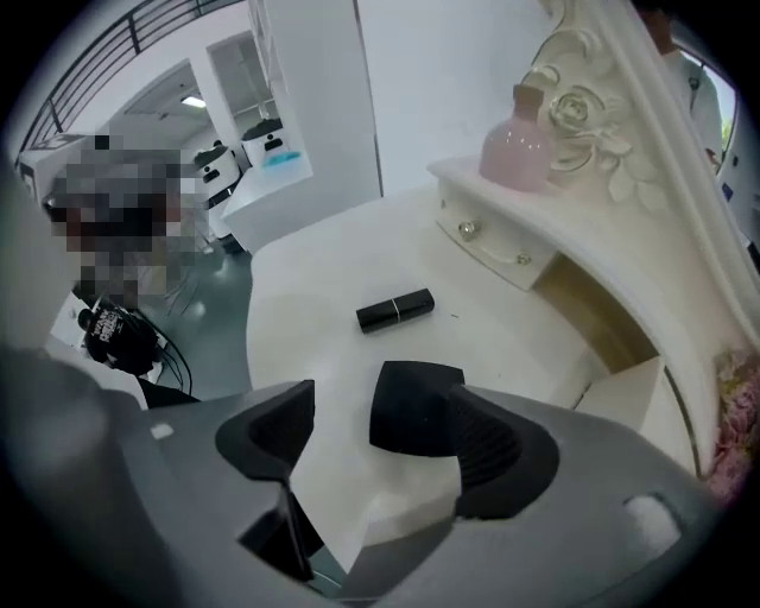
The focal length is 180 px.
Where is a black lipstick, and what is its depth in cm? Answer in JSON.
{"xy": [394, 311], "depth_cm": 16.6}
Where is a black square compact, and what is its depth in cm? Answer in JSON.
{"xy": [411, 415], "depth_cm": 11.1}
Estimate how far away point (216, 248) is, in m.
2.088
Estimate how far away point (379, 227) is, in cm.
27.7
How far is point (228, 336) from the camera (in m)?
1.242
